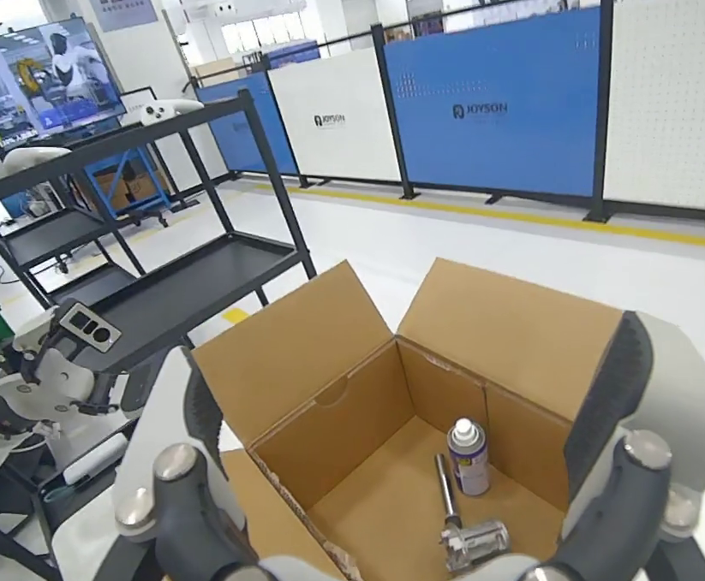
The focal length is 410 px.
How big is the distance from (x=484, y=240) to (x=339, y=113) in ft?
5.474

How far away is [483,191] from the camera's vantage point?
2.718 metres

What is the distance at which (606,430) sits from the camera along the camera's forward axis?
0.249ft

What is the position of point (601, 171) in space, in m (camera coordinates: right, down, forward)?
(1.358, -0.647, 2.090)

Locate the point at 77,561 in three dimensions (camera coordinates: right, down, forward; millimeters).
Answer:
(-383, 379, 601)

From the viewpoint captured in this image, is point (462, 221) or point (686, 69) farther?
point (462, 221)

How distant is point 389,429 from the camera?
58.7 centimetres

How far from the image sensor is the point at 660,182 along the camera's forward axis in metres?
1.908

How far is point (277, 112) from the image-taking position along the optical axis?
3784 mm

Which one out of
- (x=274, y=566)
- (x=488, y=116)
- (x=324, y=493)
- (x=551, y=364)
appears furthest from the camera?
(x=488, y=116)

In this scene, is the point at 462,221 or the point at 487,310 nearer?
the point at 487,310

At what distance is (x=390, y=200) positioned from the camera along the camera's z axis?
328.4cm

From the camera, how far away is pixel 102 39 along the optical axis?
3.097m

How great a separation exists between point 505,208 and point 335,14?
11.796 ft

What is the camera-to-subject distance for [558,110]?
2103 millimetres

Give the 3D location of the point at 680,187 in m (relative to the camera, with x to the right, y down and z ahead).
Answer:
(1.657, -0.520, 1.847)

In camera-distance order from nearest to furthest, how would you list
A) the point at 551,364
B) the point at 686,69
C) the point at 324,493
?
the point at 551,364
the point at 324,493
the point at 686,69

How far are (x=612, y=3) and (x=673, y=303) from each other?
1419 millimetres

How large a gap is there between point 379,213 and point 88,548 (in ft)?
8.799

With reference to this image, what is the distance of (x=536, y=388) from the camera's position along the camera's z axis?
390 millimetres

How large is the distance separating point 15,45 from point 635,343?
152.50 inches

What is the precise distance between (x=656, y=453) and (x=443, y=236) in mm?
2514

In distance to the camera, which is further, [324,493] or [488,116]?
[488,116]
